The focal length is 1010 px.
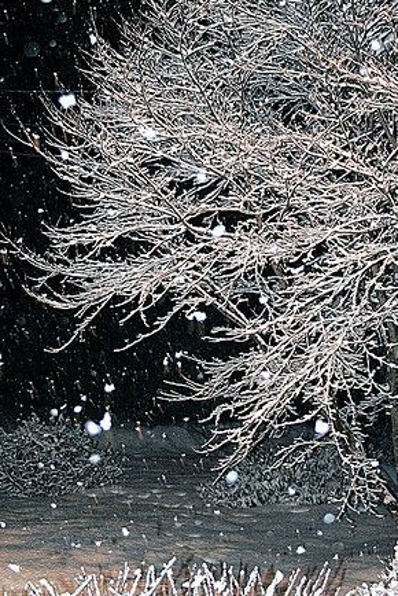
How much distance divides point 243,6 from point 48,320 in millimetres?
10790

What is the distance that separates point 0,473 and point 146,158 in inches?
166

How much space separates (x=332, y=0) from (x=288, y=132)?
147 centimetres

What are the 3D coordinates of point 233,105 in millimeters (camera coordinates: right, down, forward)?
(292, -1603, 8379)

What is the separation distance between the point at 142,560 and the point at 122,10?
1215cm

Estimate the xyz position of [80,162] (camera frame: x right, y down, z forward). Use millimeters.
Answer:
(-969, -1103, 8212)

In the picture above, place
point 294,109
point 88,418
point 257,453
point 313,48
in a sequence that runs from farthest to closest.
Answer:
1. point 88,418
2. point 257,453
3. point 294,109
4. point 313,48

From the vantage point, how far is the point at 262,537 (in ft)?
31.1

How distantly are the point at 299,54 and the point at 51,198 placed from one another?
11.1m

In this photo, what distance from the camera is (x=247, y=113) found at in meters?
8.36

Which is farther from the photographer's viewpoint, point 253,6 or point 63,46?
point 63,46

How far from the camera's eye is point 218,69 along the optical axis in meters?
8.13

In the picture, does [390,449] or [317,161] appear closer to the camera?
[317,161]

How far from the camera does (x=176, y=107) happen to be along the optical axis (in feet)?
25.1

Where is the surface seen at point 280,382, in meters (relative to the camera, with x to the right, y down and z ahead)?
(0.59, 0.61, 7.37)

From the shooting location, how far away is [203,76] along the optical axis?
790 centimetres

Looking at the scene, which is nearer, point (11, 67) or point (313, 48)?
point (313, 48)

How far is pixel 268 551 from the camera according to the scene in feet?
29.2

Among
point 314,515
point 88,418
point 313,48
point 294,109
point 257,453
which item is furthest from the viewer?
point 88,418

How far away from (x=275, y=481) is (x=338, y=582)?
3.63 m

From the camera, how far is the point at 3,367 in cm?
1761

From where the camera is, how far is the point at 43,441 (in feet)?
36.5

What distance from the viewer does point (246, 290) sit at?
28.2 ft
